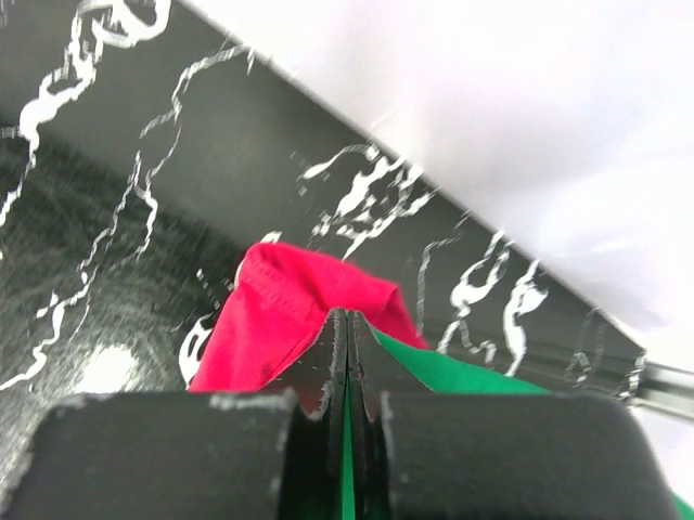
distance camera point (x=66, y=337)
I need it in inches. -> It's roughly 6.8 inches from the lens.
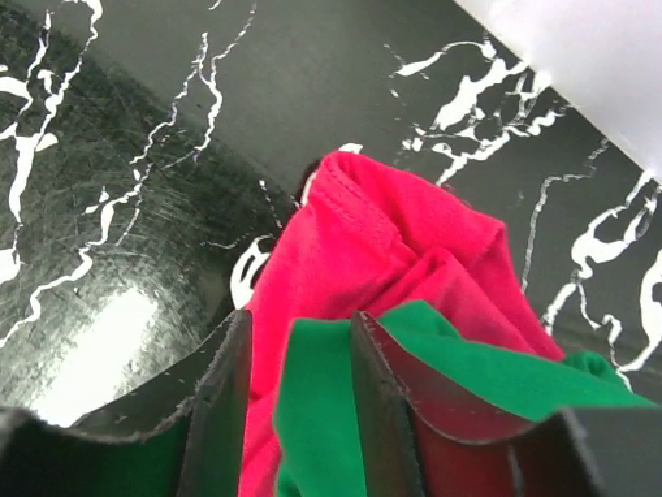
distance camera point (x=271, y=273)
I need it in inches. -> It's roughly 7.1 inches from the lens.
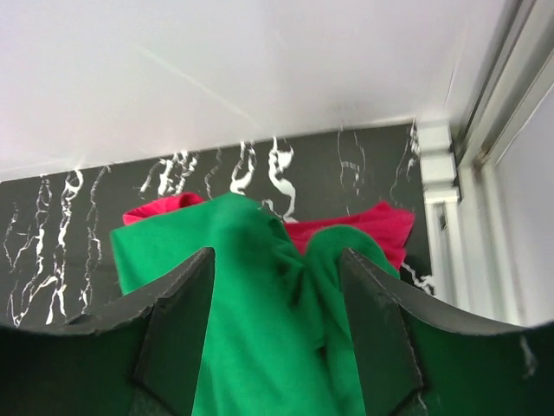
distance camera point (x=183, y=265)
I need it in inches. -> It's roughly 4.7 inches from the lens.
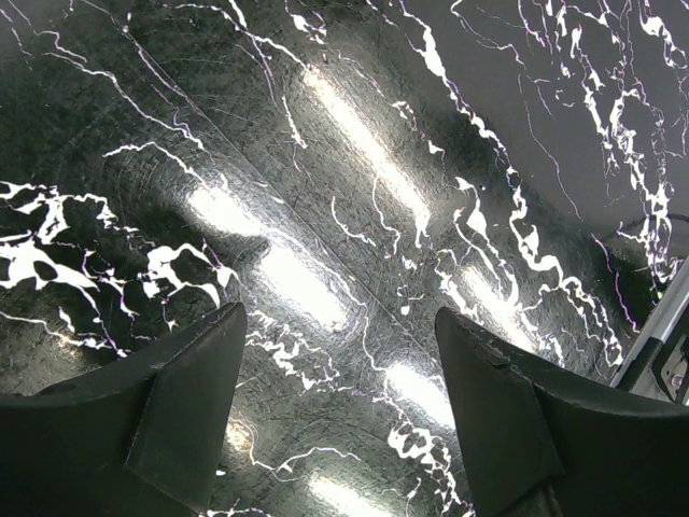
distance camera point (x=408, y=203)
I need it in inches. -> It's roughly 10.2 inches from the lens.
